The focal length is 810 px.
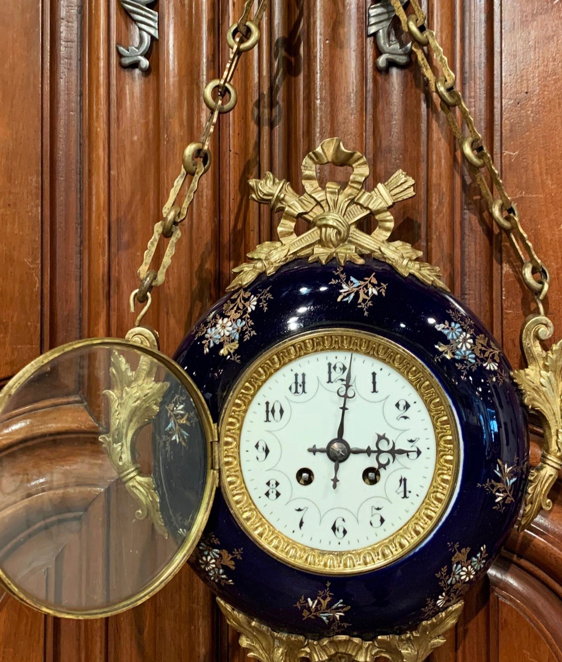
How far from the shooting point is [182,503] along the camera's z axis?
0.53 m

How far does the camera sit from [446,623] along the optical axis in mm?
578

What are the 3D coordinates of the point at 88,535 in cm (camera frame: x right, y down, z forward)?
(-12, 13, 52)

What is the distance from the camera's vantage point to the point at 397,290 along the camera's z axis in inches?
21.3

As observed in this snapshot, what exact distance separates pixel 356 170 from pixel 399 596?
0.29m

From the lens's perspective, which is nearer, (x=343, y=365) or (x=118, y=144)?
(x=343, y=365)

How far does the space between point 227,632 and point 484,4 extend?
545mm

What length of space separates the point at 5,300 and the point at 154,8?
27 centimetres

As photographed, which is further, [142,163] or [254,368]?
[142,163]

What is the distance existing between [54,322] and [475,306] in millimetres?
341

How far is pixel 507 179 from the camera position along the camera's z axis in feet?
2.07

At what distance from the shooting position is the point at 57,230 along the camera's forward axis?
67 centimetres

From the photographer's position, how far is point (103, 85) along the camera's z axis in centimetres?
65

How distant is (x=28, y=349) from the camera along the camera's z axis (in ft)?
2.23

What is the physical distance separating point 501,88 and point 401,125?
0.08 m

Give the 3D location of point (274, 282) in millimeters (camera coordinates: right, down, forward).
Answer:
(-4, -34, 554)

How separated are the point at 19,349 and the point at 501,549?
41 centimetres

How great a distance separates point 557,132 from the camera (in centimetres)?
62

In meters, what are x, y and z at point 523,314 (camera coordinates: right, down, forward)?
(0.19, -0.01, 0.63)

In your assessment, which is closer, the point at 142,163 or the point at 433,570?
the point at 433,570

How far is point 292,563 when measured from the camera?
0.54 m
